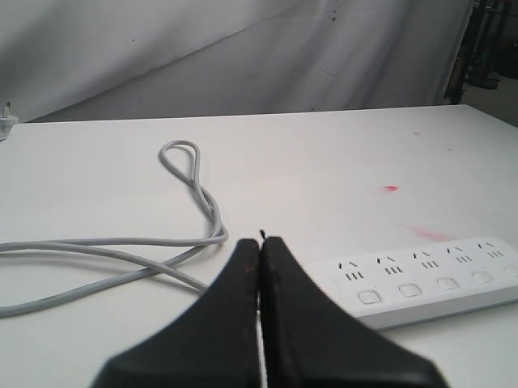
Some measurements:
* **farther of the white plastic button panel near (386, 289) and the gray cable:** the gray cable
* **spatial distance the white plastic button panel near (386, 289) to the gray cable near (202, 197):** 238 millimeters
